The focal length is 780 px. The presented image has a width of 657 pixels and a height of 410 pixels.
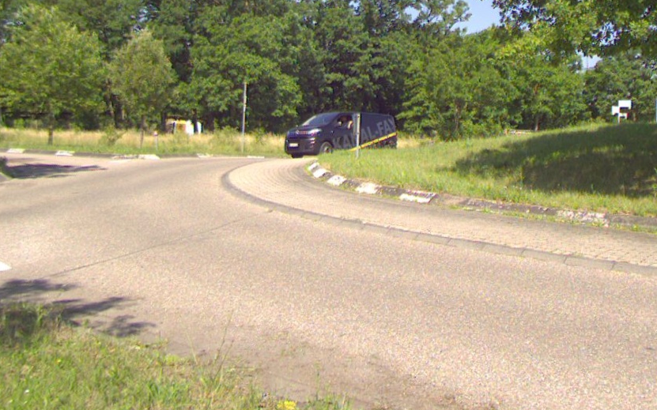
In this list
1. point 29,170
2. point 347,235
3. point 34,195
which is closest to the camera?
point 347,235

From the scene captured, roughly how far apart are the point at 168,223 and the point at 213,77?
49.0 meters

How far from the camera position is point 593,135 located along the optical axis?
16853 millimetres

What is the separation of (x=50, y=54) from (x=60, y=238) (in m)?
33.1

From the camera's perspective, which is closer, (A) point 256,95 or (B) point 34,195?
(B) point 34,195

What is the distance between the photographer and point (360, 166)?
49.7ft

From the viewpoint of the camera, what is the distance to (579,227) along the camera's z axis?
9435 mm

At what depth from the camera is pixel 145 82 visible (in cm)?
3908

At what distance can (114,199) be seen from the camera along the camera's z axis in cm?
1285

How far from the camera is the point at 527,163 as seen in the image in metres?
15.0

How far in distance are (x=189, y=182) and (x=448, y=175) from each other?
5378 mm

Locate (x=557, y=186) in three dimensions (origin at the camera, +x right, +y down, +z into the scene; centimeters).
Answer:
(333, -27, 1136)

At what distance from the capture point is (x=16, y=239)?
900cm

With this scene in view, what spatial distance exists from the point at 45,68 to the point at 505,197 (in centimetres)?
3472

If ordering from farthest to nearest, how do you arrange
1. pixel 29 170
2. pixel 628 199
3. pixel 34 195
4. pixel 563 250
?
1. pixel 29 170
2. pixel 34 195
3. pixel 628 199
4. pixel 563 250

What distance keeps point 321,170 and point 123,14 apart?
5798cm

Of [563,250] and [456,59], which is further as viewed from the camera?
[456,59]

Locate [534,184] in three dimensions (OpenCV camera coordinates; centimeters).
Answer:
(333, -33, 1261)

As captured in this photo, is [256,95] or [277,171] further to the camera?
[256,95]

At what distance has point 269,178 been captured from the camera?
15482 mm

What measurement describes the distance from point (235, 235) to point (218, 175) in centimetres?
757

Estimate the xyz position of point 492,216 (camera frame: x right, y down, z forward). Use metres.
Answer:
(2.13, 0.12, 10.24)

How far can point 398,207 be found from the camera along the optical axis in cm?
1124
